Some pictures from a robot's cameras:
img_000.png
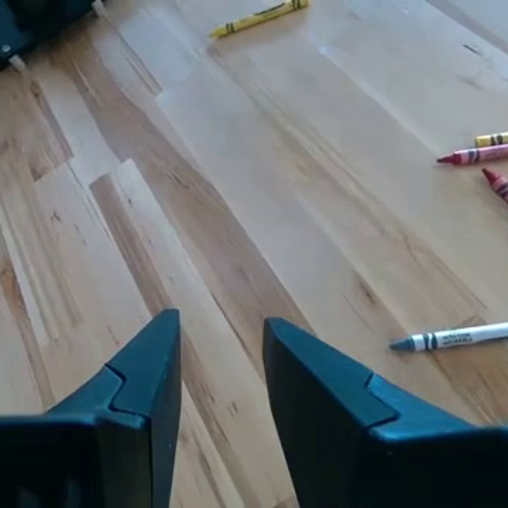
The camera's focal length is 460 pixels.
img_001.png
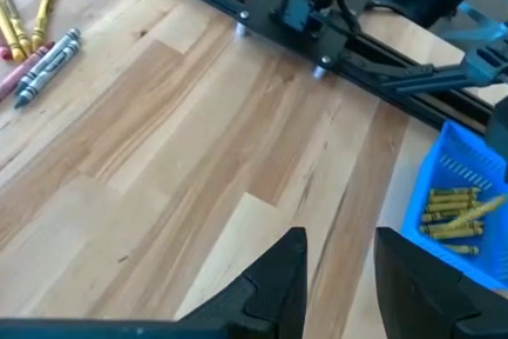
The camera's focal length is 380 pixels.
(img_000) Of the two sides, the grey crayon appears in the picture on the right.
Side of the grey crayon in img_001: left.
